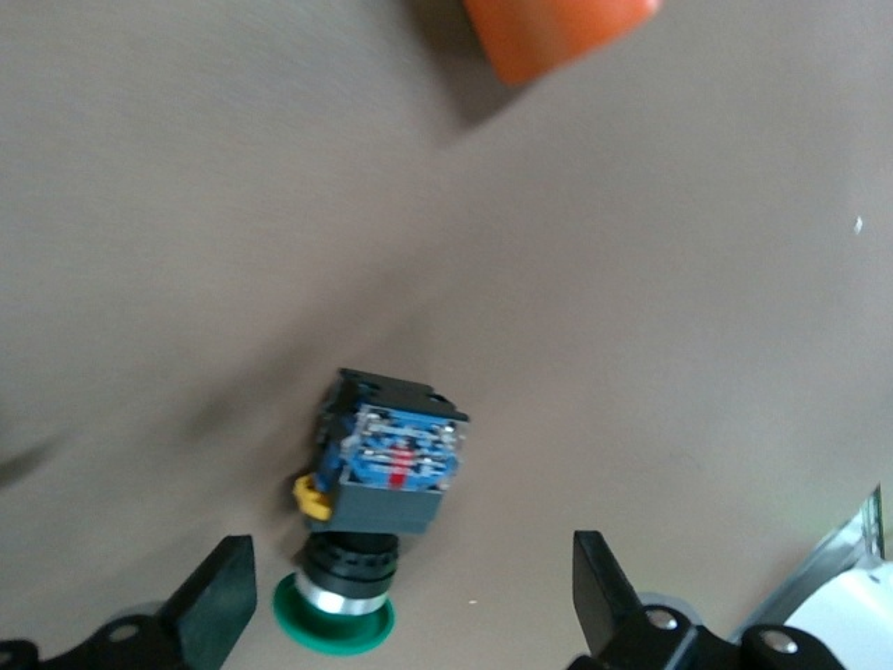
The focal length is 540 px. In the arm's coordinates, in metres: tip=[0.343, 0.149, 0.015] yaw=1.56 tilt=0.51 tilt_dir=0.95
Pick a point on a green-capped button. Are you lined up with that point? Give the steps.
Green-capped button: at (377, 503)
Where the gripper would land: (411, 535)
Offset right in the picture ≈ -0.011 m
Offset up in the picture ≈ 0.021 m
Picture right, in the arm's axes = (cos(yaw), sin(yaw)) = (cos(1.56), sin(1.56)) = (0.011, 1.000)
Picture up, in the arm's axes = (-sin(yaw), cos(yaw)) = (-1.000, 0.011)
Move = offset right · picture right + offset up · picture up = -0.011 · (0.011, 1.000) + 0.021 · (-1.000, 0.011) = (-0.021, -0.011) m
New position = tip + move = (0.343, 0.149) + (-0.021, -0.011) = (0.322, 0.138) m
Distance to move = √((-0.021)² + (-0.011)²) = 0.024 m
Lined up (within 0.02 m)? 0.024 ≥ 0.02, so no
